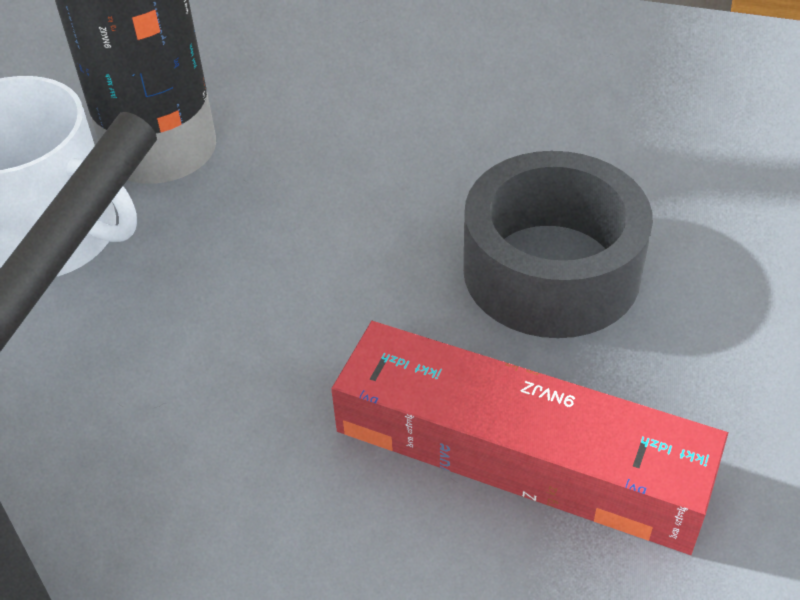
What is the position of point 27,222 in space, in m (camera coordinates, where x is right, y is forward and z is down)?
(-0.212, 0.612, -0.044)

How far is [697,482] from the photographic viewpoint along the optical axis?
1.621 ft

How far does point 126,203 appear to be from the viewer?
1.993ft

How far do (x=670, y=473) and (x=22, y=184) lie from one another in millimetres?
375

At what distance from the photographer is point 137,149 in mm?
514

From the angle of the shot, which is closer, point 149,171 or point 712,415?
point 712,415

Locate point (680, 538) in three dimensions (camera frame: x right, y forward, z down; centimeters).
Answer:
(13.2, 50.5, 11.2)

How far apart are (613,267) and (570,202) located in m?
0.085

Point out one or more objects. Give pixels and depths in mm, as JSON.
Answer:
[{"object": "box", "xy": [531, 434], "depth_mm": 514}, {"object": "mug", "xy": [36, 183], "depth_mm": 596}]

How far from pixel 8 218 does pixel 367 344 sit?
0.728 feet

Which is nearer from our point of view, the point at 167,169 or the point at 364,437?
the point at 364,437

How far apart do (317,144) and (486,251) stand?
18.9cm

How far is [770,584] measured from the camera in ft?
1.646

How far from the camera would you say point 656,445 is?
508mm

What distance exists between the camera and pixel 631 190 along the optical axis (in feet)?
2.012

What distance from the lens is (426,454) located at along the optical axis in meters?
0.545

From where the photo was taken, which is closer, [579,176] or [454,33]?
[579,176]

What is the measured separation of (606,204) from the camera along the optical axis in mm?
628
